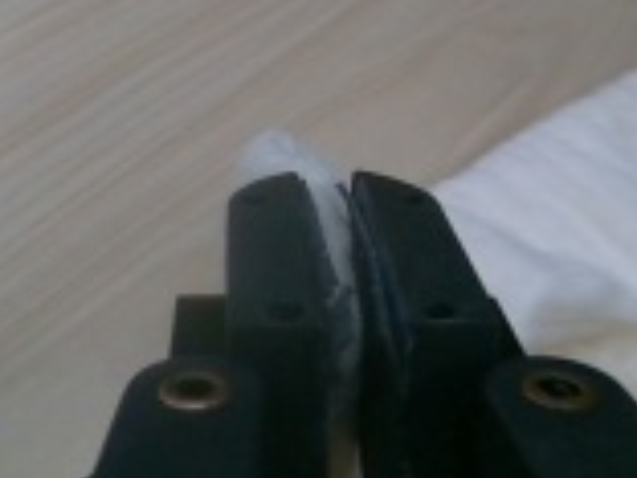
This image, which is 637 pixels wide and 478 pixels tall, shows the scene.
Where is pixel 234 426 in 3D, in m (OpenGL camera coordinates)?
(-0.006, -0.014, -0.065)

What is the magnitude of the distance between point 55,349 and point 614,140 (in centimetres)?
16.0

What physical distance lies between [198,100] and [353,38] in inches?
2.33

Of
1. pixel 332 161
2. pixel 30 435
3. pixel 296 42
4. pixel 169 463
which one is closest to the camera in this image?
pixel 169 463

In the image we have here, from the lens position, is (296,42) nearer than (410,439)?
No

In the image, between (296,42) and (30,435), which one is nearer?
(30,435)

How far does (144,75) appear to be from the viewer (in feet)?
0.85

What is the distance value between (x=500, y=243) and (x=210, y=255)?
2.82 inches

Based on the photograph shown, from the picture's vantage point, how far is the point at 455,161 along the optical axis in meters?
0.26

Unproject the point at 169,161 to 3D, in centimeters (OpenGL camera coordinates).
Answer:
(-4.1, 2.1, -24.1)

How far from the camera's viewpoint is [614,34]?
0.31 m

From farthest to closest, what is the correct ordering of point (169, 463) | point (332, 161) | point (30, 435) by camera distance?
point (332, 161), point (30, 435), point (169, 463)

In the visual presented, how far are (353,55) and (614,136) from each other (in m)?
0.08

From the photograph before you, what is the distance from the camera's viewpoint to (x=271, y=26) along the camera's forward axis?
283mm

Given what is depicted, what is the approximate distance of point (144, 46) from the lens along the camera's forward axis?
267 mm

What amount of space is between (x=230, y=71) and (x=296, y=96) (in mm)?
21

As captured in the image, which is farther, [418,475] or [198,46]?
[198,46]

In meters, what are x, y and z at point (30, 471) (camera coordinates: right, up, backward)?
(-0.060, -0.048, -0.182)

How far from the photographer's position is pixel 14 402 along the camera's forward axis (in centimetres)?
19.1

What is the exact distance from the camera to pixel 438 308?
0.08 m

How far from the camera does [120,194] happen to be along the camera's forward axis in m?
0.23

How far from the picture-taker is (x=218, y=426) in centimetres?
6.5
